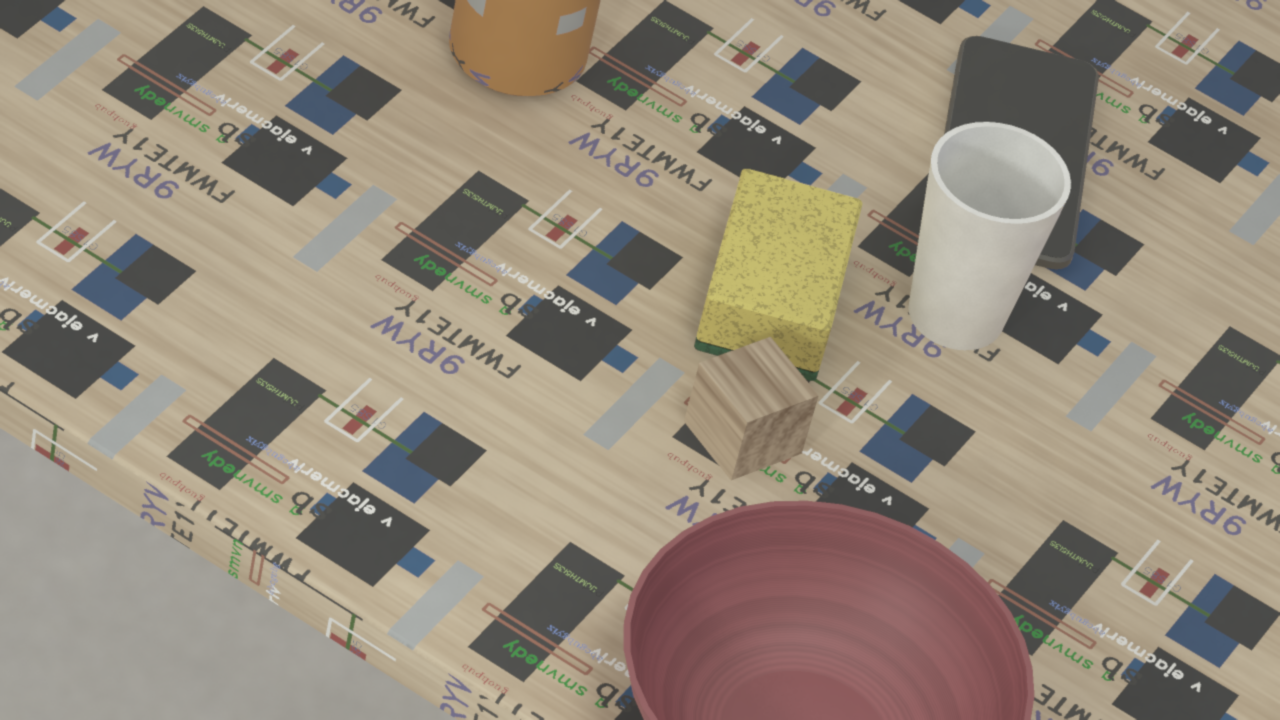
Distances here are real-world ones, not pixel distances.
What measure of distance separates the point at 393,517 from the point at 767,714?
0.655 feet

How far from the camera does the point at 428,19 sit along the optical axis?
7.966ft

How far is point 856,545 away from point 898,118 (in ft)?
1.12

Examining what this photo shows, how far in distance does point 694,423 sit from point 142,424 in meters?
0.26

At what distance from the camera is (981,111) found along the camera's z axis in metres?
2.44

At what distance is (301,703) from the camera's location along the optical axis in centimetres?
327.7

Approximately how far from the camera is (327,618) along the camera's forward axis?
7.104 ft

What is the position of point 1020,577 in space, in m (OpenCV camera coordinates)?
(0.180, 0.103, 2.233)

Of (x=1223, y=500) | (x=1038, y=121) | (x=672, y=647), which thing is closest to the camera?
(x=672, y=647)

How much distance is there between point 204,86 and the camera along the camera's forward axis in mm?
2367

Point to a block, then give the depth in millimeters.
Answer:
(750,408), 2221 millimeters

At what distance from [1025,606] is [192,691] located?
1.16 metres

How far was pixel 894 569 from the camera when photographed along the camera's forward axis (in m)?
2.17

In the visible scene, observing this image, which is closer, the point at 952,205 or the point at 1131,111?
the point at 952,205

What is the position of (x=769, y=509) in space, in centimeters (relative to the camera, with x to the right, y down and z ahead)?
(5.9, 6.8, 215.6)

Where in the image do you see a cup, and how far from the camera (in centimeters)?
(982,230), 225.8 centimeters

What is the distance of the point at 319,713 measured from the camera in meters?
3.27

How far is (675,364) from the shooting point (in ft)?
7.51

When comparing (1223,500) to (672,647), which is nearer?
(672,647)
